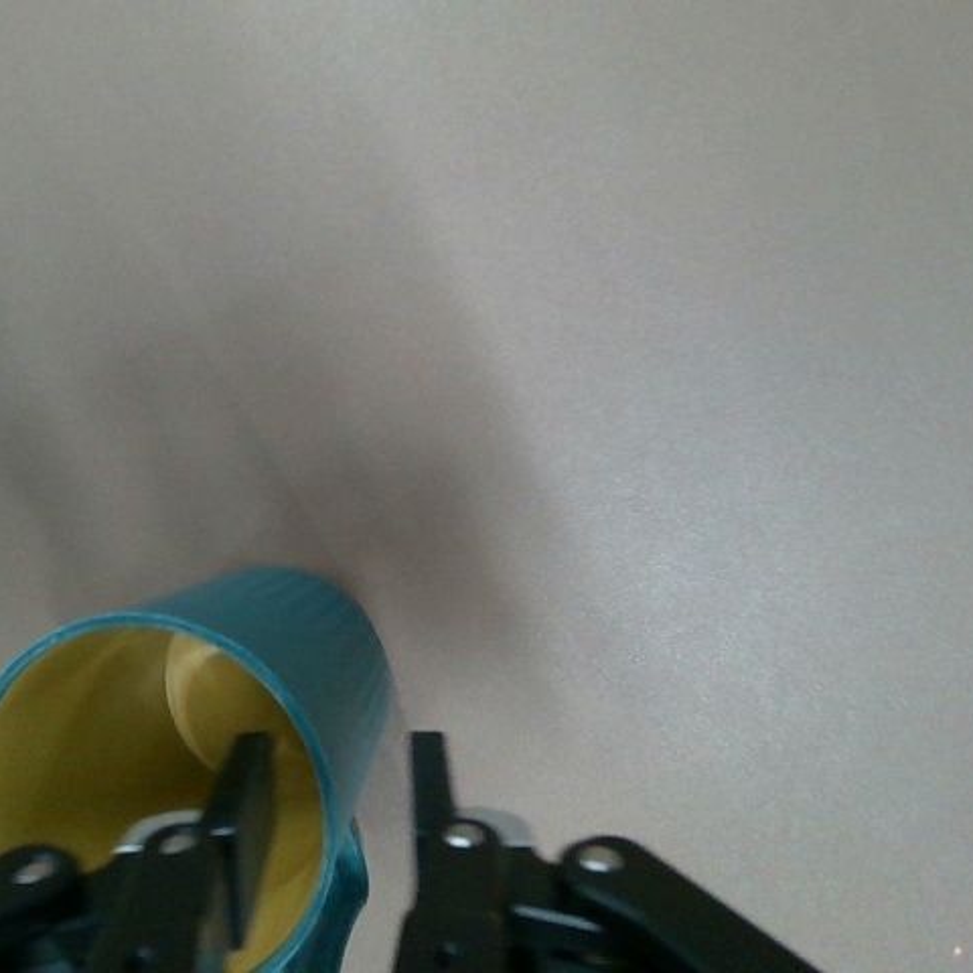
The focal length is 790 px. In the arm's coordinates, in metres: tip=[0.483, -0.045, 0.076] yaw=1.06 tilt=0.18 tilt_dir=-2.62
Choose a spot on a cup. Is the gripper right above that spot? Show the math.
Cup: pixel (104, 730)
Spot straight below the gripper: (338, 775)
Error right in the image ~ -0.067 m
Error up in the image ~ -0.001 m
Image right, in the arm's axes = (cos(yaw), sin(yaw)) = (cos(1.06), sin(1.06)) = (0.489, 0.872)
Image up, in the arm's axes = (-sin(yaw), cos(yaw)) = (-0.872, 0.489)
Move = error right * image right + error up * image up = -0.067 * (0.489, 0.872) + (-0.001) * (-0.872, 0.489) = (-0.032, -0.059) m
New position = tip + move = (0.483, -0.045) + (-0.032, -0.059) = (0.451, -0.104) m
Distance to move = sqrt((-0.032)**2 + (-0.059)**2) = 0.067 m
Lined up (within 0.02 m)? 0.067 >= 0.02, so no
